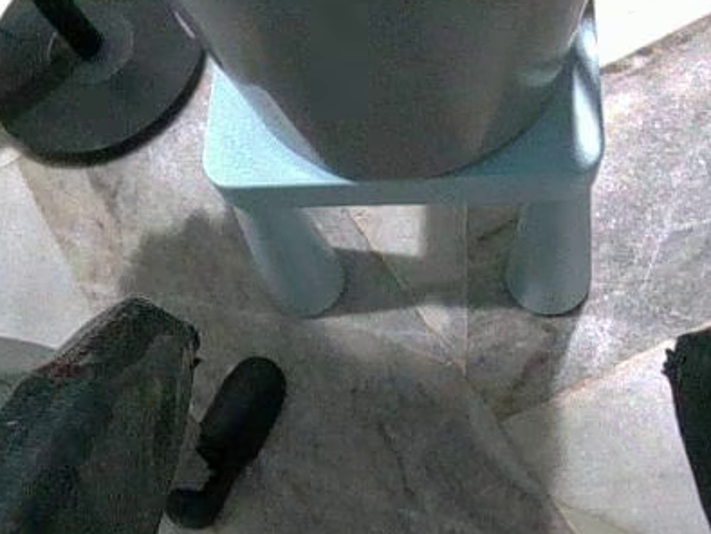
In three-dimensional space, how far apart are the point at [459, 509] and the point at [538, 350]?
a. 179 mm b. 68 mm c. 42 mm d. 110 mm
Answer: a.
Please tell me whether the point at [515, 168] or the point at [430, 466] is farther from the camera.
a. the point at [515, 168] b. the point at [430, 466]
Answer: b.
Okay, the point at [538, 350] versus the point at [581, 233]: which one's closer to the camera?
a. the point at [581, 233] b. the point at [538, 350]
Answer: a.
